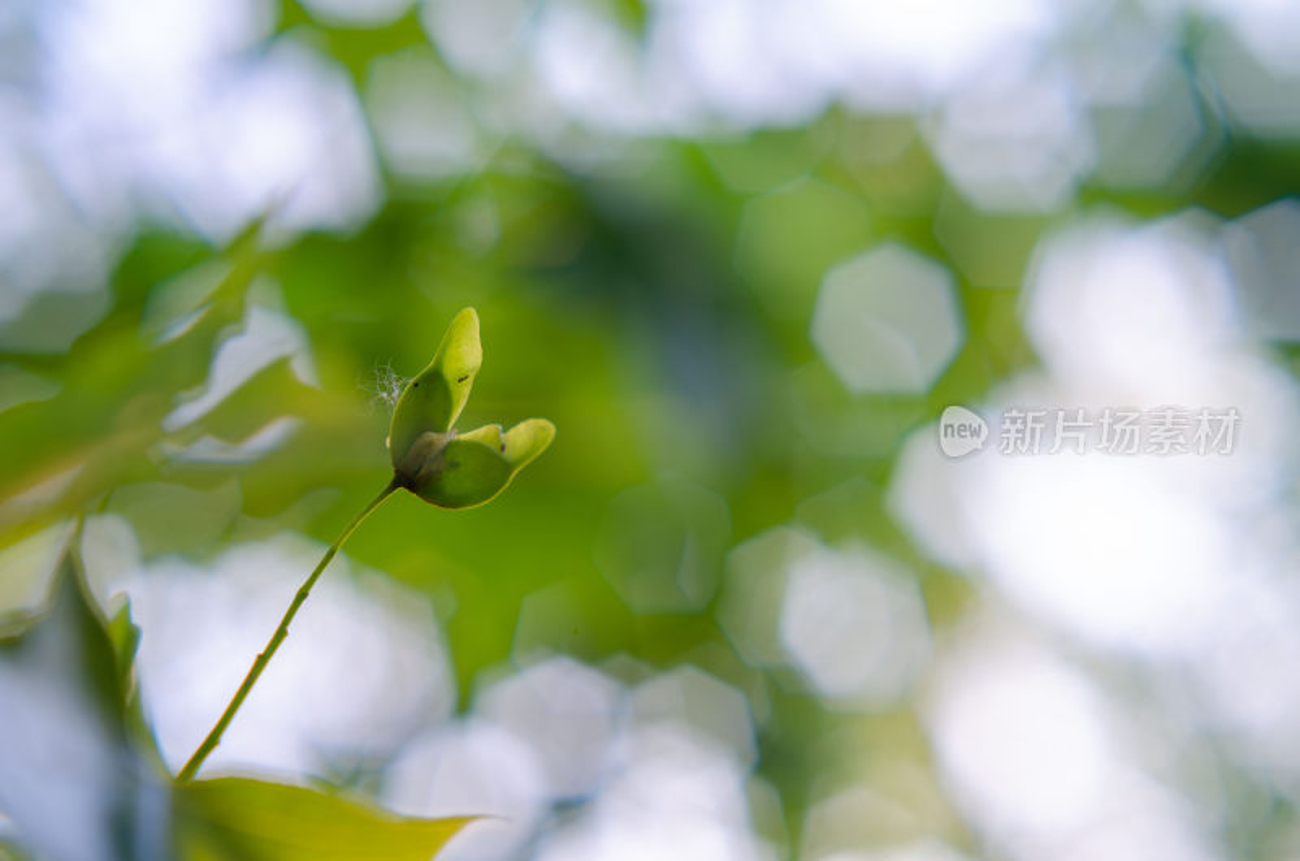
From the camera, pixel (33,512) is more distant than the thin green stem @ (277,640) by 5.3 cm.
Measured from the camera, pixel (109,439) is 23.6 cm away.
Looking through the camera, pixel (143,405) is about 23.8 cm away.
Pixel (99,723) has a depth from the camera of 16.8 cm.
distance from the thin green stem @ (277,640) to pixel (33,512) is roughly 7.8 cm
